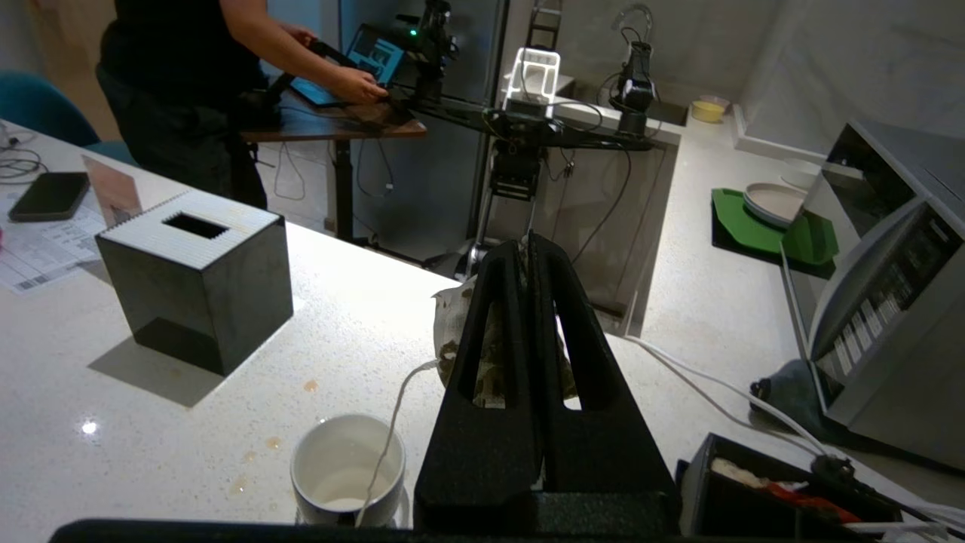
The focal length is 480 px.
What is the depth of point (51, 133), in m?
1.446
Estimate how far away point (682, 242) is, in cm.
96.7
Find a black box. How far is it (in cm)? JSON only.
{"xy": [196, 255], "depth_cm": 49.3}
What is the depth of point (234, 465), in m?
0.478
